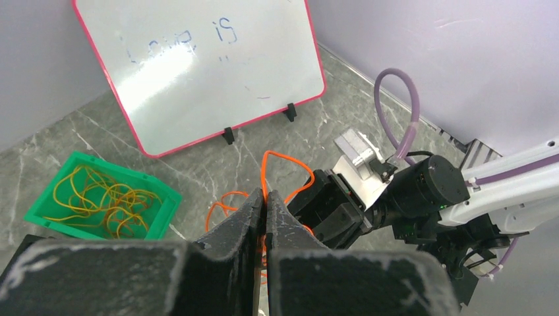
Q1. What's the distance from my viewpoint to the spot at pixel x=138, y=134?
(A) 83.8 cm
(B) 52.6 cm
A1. (B)

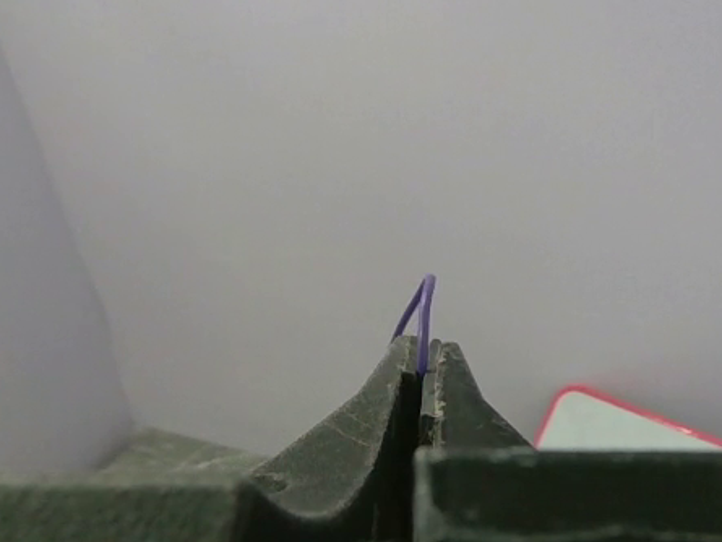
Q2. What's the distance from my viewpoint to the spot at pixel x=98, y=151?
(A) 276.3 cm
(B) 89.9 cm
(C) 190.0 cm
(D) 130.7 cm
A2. (B)

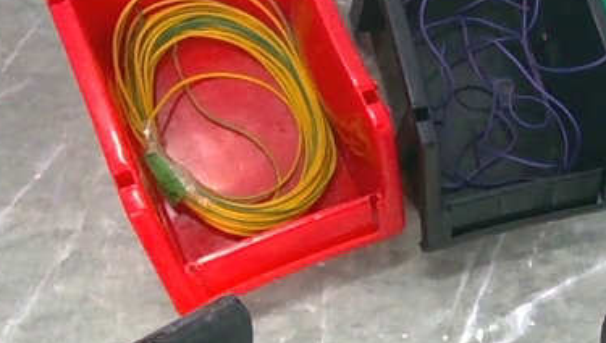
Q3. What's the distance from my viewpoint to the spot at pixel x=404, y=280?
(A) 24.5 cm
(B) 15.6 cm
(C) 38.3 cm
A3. (C)

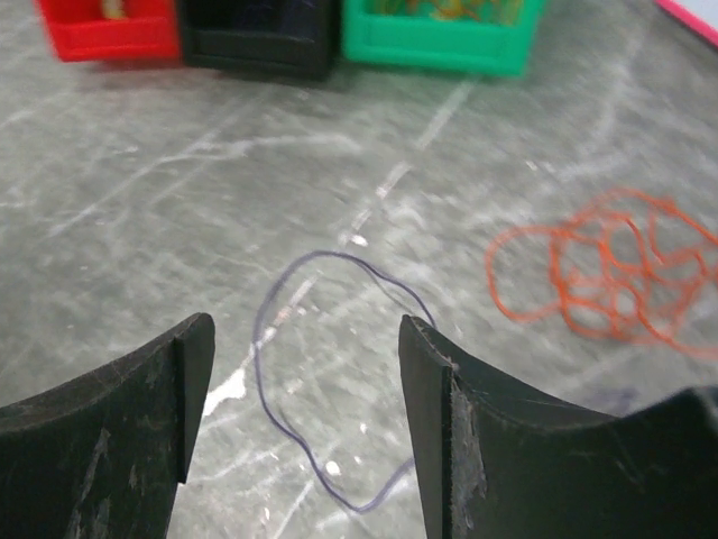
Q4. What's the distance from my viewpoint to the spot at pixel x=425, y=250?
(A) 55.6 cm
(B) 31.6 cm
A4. (B)

